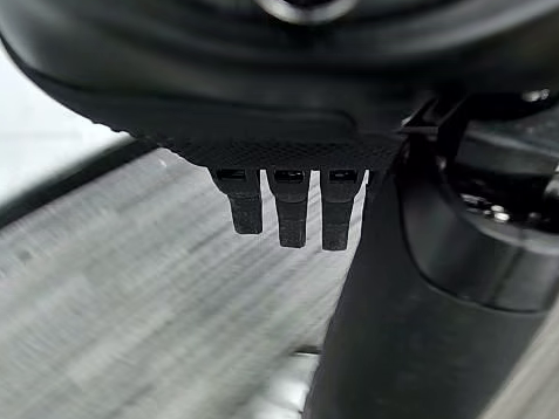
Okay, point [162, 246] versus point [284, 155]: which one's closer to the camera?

point [284, 155]

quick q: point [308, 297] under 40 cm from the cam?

No

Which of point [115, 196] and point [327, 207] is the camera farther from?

point [115, 196]

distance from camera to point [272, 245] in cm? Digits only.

67

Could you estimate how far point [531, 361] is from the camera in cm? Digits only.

65

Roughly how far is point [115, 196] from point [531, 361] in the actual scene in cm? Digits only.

86

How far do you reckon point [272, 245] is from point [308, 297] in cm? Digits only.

12

